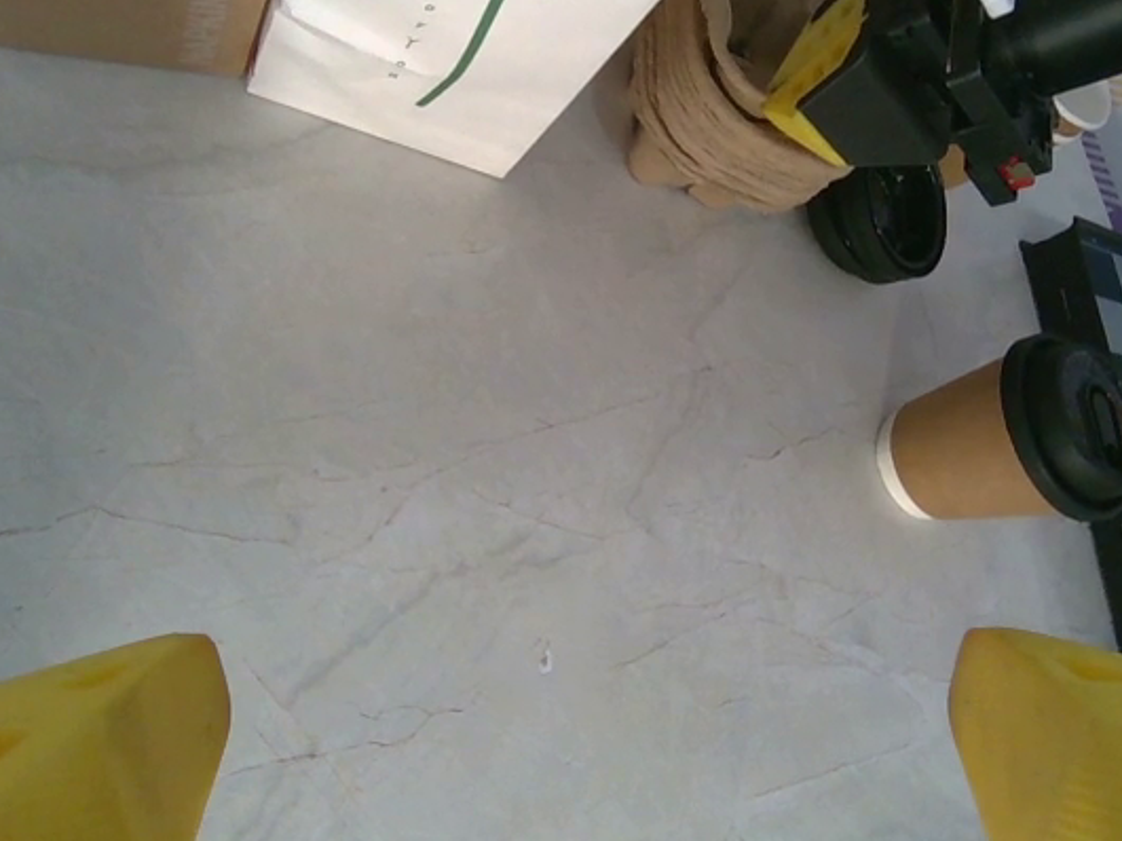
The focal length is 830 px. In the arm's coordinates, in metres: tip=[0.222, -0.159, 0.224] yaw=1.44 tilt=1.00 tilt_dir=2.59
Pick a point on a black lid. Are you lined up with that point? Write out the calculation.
Black lid: at (1072, 421)
Going straight down, the gripper lands at: (225, 711)
Error right in the image ≈ 0.309 m
Error up in the image ≈ 0.116 m
Image right, in the arm's axes = (cos(yaw), sin(yaw)) = (cos(1.44), sin(1.44)) = (0.130, 0.991)
Image up, in the arm's axes = (-sin(yaw), cos(yaw)) = (-0.991, 0.130)
Move = error right · image right + error up · image up = 0.309 · (0.130, 0.991) + 0.116 · (-0.991, 0.130) = (-0.075, 0.321) m
Goal = tip + move = (0.222, -0.159) + (-0.075, 0.321) = (0.147, 0.162) m
Distance to move = √((-0.075)² + 0.321²) = 0.330 m
Lined up (within 0.02 m)? 0.330 ≥ 0.02, so no
